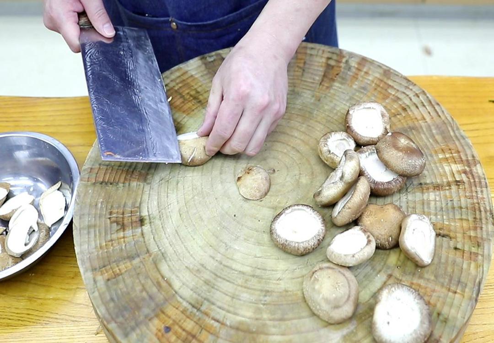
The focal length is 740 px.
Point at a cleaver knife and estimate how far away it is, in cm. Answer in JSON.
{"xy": [127, 97], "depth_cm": 90.5}
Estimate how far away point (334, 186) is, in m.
0.836
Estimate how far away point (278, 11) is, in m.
0.884
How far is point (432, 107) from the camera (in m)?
0.948
